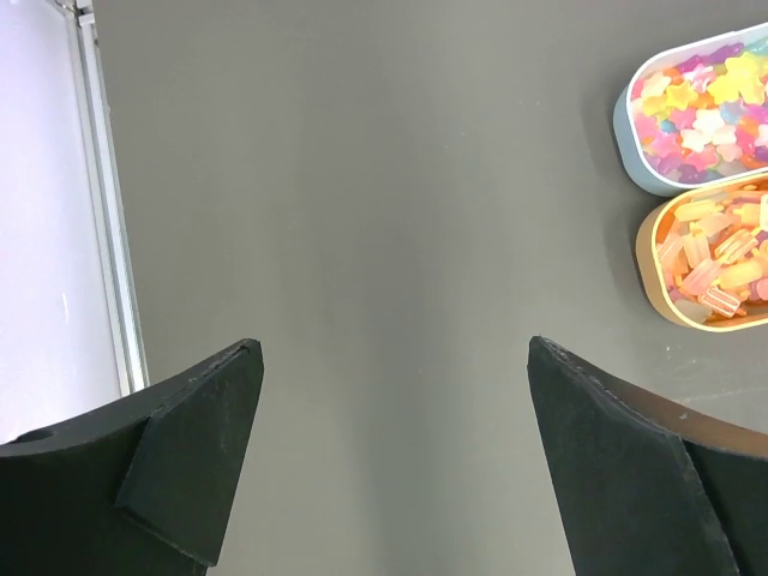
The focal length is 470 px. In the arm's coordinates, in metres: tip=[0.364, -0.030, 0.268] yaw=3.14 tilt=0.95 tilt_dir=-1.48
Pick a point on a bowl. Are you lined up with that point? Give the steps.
Bowl: pixel (721, 71)
Spot straight below the gripper: (436, 333)
Gap right in the picture ≈ 0.216 m
Gap up in the picture ≈ 0.193 m
Picture right, in the arm's axes = (cos(yaw), sin(yaw)) = (cos(3.14), sin(3.14)) = (-1.000, 0.002)
Picture up, in the arm's axes = (-sin(yaw), cos(yaw)) = (-0.002, -1.000)
Move = gap right × picture right + gap up × picture up = 0.216 × (-1.000, 0.002) + 0.193 × (-0.002, -1.000) = (-0.216, -0.193) m
Goal = tip + move = (0.364, -0.030) + (-0.216, -0.193) = (0.148, -0.223) m
Distance to move = √((-0.216)² + (-0.193)²) = 0.290 m
Lined up (within 0.02 m)? 0.290 ≥ 0.02, so no
